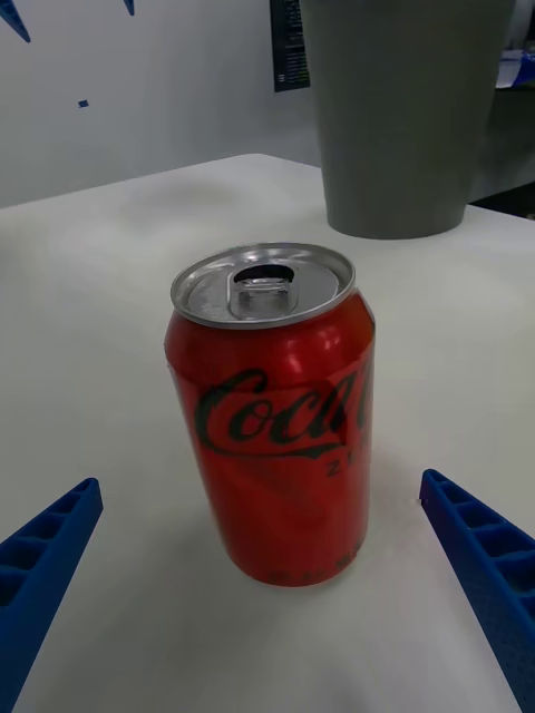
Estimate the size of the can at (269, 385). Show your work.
Physical size ~ 12.8 cm
Endpoints: (269, 243), (269, 583)
Size in the image = 583 - 243 = 340 px
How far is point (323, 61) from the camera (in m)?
0.407
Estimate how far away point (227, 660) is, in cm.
15.4
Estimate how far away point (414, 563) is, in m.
0.178
